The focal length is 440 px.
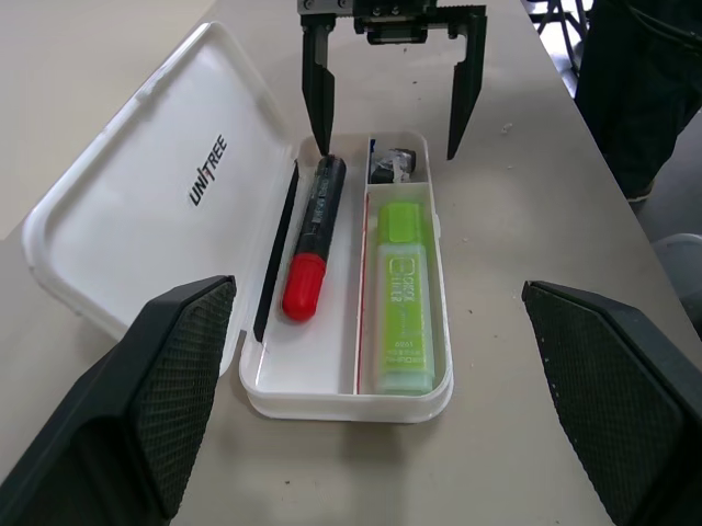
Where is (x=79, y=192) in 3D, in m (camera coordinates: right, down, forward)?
(-0.087, -0.023, 0.137)

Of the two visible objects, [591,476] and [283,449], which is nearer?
[591,476]

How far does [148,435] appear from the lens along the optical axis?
61 mm

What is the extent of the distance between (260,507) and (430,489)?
60 millimetres

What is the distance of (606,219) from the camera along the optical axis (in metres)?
0.227

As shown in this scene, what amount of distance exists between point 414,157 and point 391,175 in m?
0.021

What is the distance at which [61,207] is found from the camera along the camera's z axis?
13.0 centimetres

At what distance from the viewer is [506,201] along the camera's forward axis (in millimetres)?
240

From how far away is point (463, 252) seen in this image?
0.720 feet

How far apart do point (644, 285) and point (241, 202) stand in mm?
198

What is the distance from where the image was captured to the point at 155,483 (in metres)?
0.063

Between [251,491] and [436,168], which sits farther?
[436,168]

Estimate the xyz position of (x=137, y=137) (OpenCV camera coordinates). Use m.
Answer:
(-0.081, -0.048, 0.161)

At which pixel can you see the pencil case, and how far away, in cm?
(165,198), 17.1 cm

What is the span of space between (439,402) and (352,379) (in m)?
0.038

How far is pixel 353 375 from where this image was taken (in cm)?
18.5

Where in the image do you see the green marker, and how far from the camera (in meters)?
[403, 296], 0.193 meters

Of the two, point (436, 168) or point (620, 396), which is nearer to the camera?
point (620, 396)

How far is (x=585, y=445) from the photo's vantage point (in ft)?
0.248
